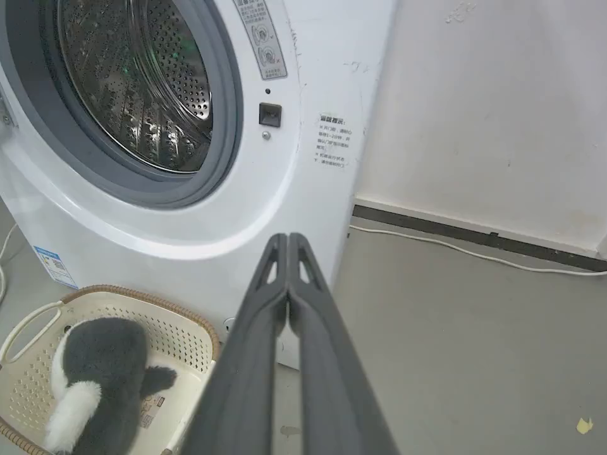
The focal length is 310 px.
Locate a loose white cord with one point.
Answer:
(4, 287)

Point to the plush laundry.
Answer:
[99, 373]

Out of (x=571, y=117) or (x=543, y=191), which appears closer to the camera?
(x=571, y=117)

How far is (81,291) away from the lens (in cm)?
50.2

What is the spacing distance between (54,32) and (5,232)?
0.72 m

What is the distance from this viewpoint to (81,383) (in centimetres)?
41.7

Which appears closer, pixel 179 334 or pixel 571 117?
pixel 179 334

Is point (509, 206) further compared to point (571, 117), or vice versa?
point (509, 206)

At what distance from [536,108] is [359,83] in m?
0.64

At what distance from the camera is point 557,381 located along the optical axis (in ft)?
2.07

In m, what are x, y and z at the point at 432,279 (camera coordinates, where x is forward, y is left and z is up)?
(0.810, -0.326, -0.132)

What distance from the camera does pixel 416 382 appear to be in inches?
23.99

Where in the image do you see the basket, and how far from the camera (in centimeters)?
(174, 326), 52.4 centimeters

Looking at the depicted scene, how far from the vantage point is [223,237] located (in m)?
0.43

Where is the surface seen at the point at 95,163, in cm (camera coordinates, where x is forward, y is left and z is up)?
(44.5, 31.7, 9.8)

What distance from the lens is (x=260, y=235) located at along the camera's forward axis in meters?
0.38

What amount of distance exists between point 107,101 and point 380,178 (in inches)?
26.78

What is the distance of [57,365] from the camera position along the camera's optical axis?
17.15 inches

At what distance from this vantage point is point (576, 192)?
0.76 meters

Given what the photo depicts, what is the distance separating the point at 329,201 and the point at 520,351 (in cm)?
62.3
